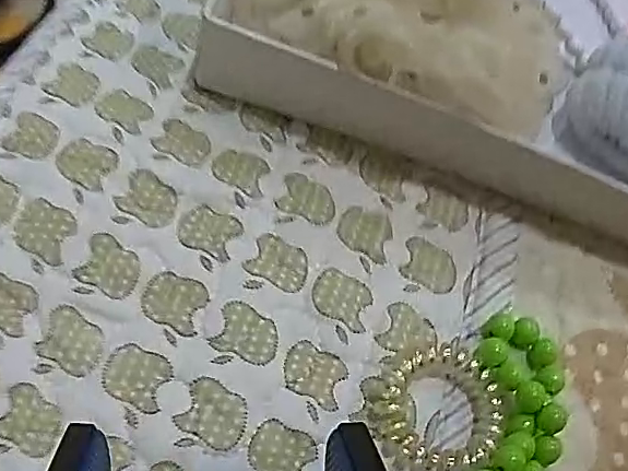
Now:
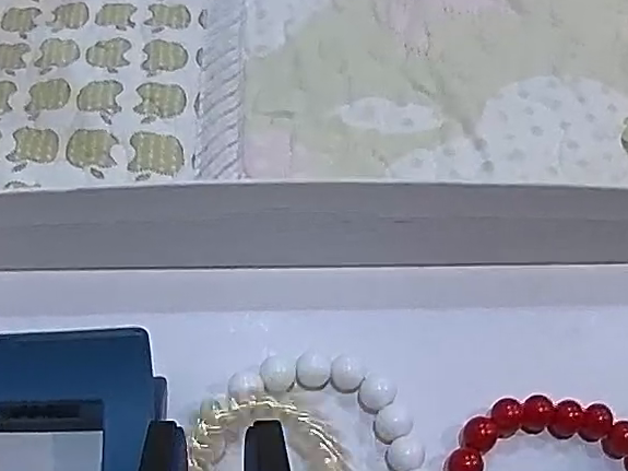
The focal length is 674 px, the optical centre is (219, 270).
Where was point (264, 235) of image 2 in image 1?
out of view
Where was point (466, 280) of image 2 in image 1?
out of view
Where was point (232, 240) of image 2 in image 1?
out of view
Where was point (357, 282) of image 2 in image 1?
out of view
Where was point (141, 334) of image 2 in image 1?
out of view
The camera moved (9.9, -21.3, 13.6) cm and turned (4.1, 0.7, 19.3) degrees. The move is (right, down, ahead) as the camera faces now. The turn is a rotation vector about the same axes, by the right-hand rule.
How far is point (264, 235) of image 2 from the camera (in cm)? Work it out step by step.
Match in image 1: out of view, so can't triangulate
Depth ≈ 18.9 cm
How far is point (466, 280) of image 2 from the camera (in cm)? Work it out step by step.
Match in image 1: out of view, so can't triangulate
Depth ≈ 19.2 cm
